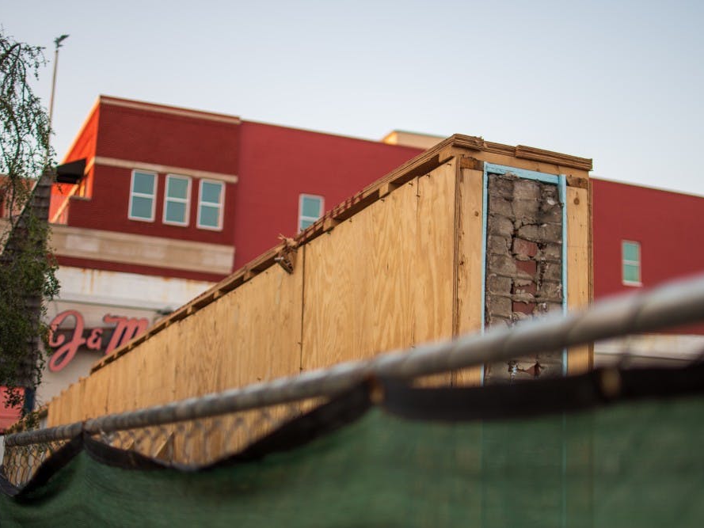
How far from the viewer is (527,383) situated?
6.64 ft

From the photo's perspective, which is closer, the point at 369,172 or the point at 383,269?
the point at 383,269

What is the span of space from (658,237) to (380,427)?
136 ft

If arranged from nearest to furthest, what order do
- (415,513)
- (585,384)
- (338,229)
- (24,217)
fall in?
(585,384) < (415,513) < (338,229) < (24,217)

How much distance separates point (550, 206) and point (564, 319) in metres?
6.52

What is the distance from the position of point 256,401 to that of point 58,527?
7.27 ft

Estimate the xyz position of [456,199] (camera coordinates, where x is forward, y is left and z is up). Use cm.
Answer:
(782, -84, 52)

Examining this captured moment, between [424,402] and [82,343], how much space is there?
3296 cm

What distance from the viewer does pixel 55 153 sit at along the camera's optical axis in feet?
47.5

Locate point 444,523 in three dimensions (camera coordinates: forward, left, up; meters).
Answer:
(2.24, -0.21, -0.60)

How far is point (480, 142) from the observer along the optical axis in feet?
26.2

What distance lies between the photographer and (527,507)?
2.03 meters

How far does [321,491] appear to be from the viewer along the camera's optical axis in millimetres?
2562

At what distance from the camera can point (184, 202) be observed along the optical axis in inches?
1393

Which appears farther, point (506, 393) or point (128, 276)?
point (128, 276)

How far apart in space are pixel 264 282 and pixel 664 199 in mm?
33519

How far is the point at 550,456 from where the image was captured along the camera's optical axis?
1998 millimetres

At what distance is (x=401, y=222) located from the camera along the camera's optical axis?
8596 millimetres

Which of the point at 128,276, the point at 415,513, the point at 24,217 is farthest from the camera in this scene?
the point at 128,276

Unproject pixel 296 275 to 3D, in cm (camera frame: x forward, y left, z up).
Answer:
(1085, 61, -13)

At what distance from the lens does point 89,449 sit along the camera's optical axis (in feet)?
14.6

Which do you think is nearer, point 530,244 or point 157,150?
point 530,244

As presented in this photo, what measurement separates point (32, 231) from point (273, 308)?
500 centimetres
